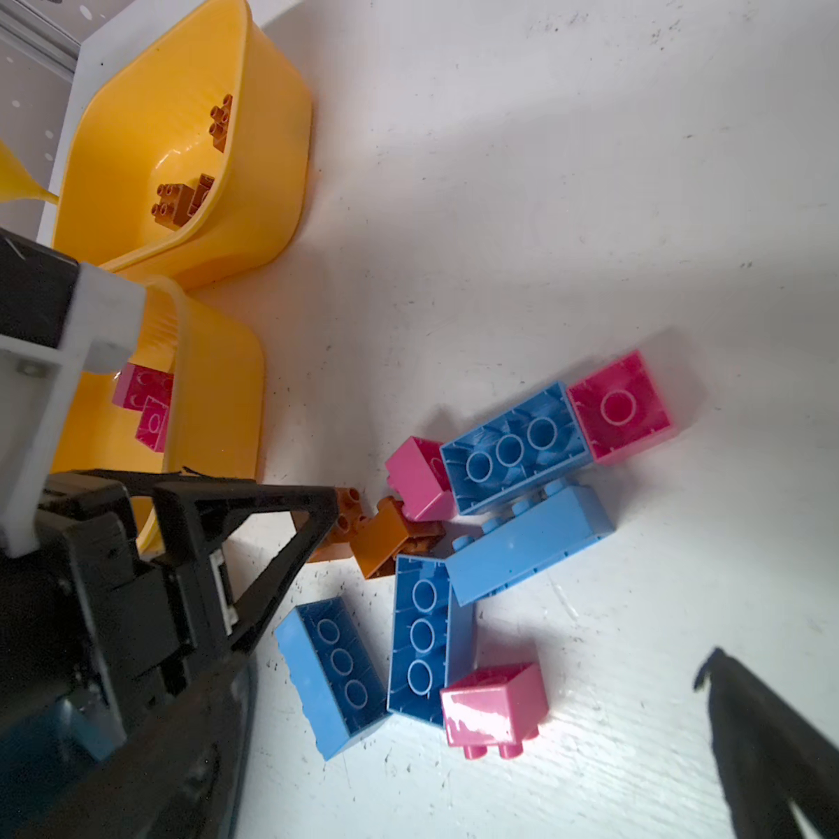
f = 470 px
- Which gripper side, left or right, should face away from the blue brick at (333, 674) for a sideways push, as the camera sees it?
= right
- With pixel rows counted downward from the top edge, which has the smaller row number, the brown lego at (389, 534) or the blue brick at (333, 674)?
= the brown lego
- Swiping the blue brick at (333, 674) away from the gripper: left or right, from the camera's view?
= left
